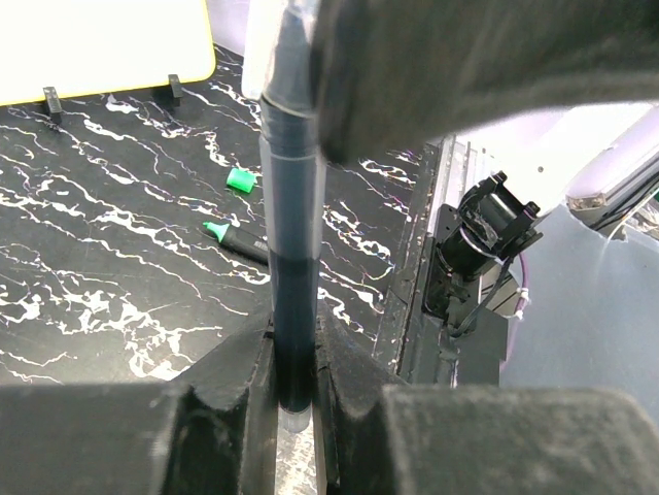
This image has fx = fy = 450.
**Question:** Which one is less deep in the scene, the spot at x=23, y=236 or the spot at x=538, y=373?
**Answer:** spot at x=23, y=236

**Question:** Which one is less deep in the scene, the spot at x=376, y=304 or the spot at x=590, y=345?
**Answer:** spot at x=376, y=304

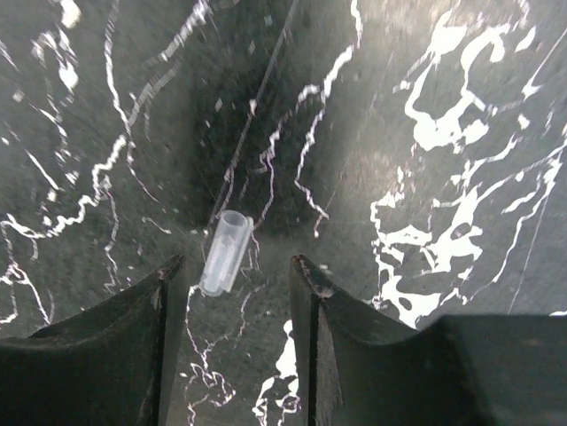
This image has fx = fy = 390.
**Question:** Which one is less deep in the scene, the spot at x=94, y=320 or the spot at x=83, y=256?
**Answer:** spot at x=94, y=320

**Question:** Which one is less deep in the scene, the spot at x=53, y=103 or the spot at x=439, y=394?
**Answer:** spot at x=439, y=394

